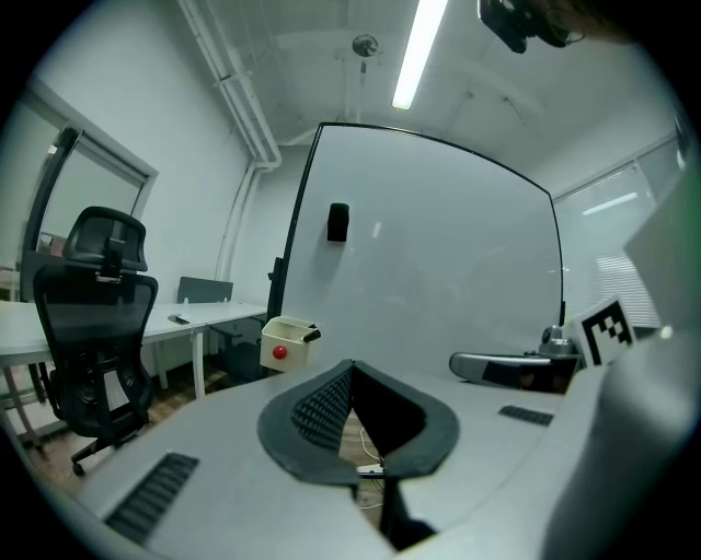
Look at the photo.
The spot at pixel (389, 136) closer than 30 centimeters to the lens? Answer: no
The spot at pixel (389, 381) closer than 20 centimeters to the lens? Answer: yes
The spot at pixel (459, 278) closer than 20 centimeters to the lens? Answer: no
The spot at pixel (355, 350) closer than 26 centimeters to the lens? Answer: no
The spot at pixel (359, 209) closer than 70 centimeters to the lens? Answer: yes
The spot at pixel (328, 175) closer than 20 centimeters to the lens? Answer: no
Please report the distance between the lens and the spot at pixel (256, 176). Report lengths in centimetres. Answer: 207.5 centimeters
